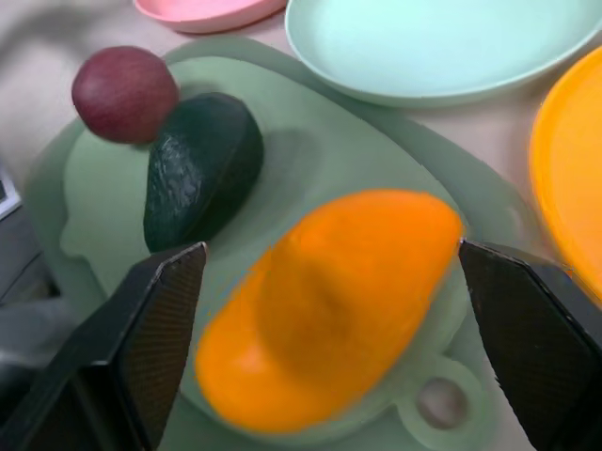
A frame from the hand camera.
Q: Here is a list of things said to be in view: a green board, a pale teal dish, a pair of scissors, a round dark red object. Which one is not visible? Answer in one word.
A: Scissors
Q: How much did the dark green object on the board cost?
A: Can't tell from the photo
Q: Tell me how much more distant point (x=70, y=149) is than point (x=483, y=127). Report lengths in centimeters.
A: About 7.9cm further away.
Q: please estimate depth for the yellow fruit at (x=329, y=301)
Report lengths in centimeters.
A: 11.1cm.
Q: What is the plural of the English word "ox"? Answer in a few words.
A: The plural is "oxen"
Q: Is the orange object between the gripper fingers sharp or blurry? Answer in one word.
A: Blurry
